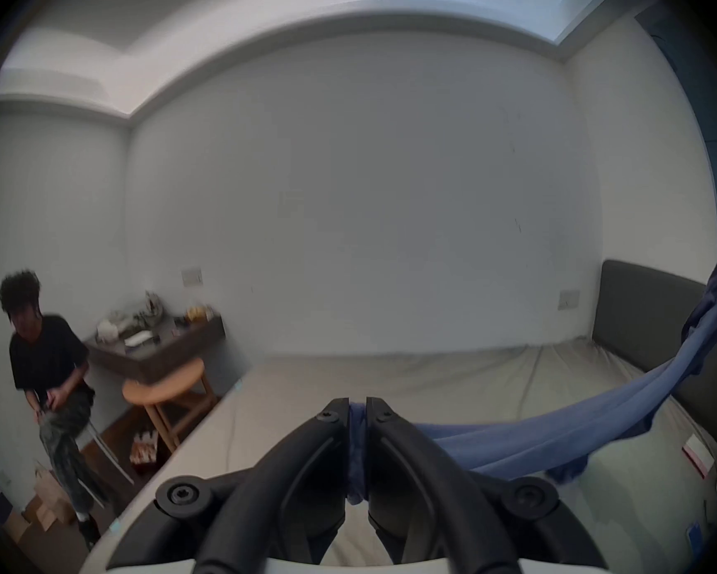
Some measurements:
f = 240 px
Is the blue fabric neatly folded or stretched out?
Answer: Stretched out
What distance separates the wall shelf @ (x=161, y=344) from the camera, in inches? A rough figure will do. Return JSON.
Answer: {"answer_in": 32}
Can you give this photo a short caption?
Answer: Robot gripper pulling cloth across a bed
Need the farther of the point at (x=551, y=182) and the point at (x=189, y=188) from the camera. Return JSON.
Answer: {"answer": "point at (x=189, y=188)"}
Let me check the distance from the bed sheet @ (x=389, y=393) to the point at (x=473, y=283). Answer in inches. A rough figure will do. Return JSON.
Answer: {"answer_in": 25}
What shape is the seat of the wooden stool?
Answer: The stool's seat is round.
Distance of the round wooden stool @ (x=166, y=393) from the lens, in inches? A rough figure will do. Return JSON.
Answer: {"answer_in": 26}
